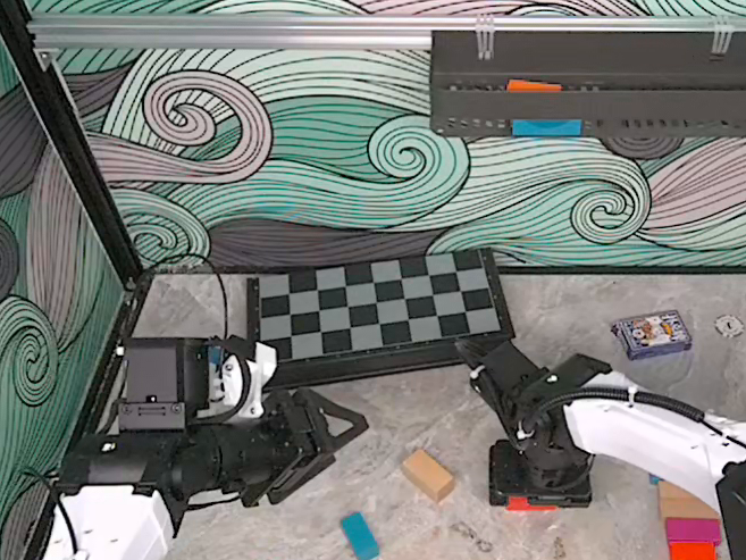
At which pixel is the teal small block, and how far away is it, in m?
(365, 544), 0.940 m
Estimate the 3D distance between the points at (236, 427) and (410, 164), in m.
0.565
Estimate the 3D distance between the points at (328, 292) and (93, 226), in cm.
35.3
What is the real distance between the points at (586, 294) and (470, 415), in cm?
27.4
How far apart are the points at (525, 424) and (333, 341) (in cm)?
43.7
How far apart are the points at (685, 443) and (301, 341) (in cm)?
62.6
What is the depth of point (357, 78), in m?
1.047
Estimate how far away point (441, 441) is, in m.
1.048
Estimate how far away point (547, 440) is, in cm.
75.4
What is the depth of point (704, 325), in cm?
117.1
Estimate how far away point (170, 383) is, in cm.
62.1
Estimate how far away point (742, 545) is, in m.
0.579
